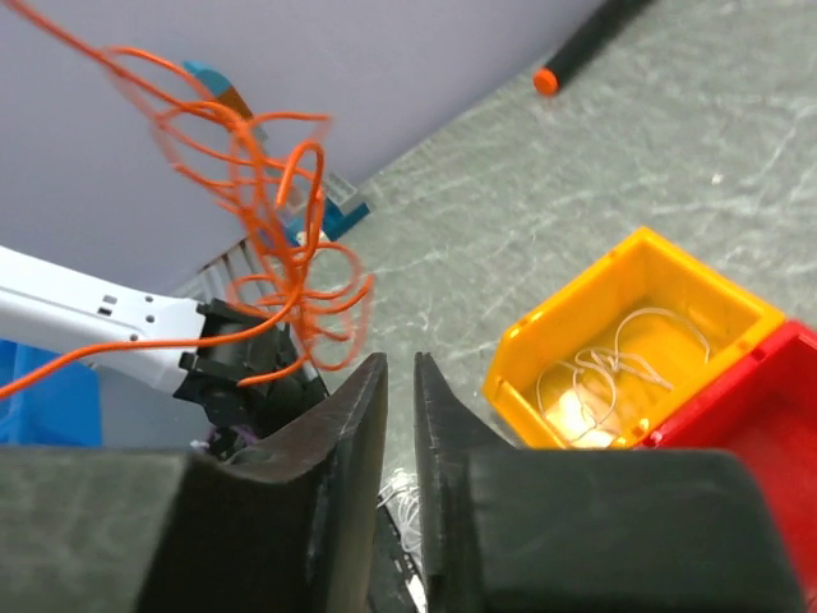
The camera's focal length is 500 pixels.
(1) Longest side of the yellow bin at [559, 383] — how long?
Solution: ~18.3 centimeters
(2) I need the actual distance from the yellow bin at [559, 383] to the blue bin at [55, 411], not the on-screen one.
Solution: ~52.8 centimeters
(3) The yellow bin at [559, 383]: how wide?
Solution: ~11.9 centimeters
